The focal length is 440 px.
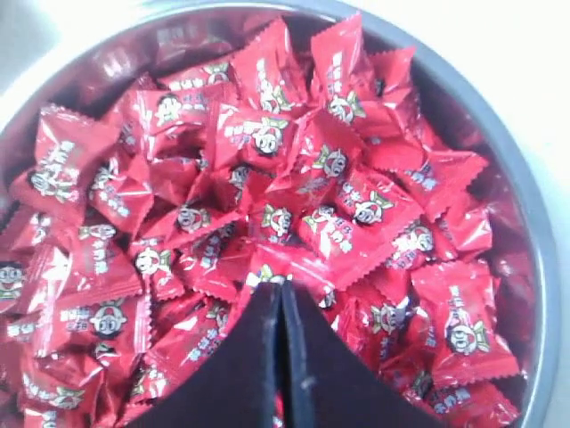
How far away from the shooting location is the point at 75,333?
6.46 inches

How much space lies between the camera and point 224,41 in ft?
0.63

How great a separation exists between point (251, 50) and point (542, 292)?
0.469 ft

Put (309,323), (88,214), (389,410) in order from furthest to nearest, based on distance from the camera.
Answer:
(88,214), (309,323), (389,410)

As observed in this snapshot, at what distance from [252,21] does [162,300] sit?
0.12 meters

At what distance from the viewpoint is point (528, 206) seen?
0.16 m

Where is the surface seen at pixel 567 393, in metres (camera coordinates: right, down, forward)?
(0.121, 0.084, 0.188)

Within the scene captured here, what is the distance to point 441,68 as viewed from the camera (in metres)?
0.16

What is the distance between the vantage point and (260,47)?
0.597 feet

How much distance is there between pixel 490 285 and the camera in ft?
0.55

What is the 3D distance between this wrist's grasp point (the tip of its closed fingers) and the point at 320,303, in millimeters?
60

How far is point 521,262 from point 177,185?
0.431 ft

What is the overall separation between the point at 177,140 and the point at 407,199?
92mm

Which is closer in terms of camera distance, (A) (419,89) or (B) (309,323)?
(B) (309,323)

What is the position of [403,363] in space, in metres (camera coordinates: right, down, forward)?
(0.046, 0.064, 0.169)

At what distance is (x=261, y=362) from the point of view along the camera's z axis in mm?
77

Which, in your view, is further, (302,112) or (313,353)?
(302,112)

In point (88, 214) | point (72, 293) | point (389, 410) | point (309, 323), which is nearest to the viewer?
point (389, 410)

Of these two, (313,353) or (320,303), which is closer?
(313,353)

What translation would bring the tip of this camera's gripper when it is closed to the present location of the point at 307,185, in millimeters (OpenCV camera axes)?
(10, -36, 53)

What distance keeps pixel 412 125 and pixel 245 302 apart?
9.5 cm

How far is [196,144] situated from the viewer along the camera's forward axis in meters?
0.17

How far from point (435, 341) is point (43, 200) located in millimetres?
164

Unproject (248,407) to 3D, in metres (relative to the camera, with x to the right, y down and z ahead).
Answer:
(-0.005, 0.030, 0.063)

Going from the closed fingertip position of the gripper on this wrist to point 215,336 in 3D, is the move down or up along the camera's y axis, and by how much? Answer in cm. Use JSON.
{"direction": "down", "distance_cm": 2.5}

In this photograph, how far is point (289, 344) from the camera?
0.09 m

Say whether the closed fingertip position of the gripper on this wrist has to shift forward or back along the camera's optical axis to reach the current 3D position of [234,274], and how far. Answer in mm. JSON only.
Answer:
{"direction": "forward", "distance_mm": 61}
